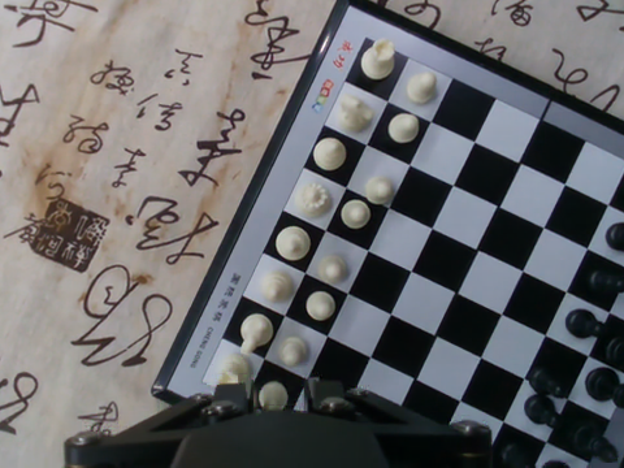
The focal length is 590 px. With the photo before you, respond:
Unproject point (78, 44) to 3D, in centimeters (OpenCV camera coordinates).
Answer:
(-11.5, -9.3, 28.5)

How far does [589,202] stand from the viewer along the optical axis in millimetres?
280

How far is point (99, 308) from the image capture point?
0.944ft

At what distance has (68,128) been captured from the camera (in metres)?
0.286

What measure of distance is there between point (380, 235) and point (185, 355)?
10.8 centimetres

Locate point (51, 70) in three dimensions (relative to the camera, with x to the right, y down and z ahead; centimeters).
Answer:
(-12.8, -8.0, 28.5)

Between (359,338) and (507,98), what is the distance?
0.132 m

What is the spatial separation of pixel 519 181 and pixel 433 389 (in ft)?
0.345

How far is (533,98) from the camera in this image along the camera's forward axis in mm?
278

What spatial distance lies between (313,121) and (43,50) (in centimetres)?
13.8

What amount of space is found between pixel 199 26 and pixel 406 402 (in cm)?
20.7

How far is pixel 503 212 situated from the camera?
0.279m

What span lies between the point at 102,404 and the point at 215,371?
0.062m

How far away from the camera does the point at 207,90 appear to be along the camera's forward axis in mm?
288

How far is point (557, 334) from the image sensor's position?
280mm

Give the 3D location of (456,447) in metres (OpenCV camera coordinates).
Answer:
(0.029, 0.043, 0.120)

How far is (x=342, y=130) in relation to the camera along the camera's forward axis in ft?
0.905

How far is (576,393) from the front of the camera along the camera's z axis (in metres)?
0.280
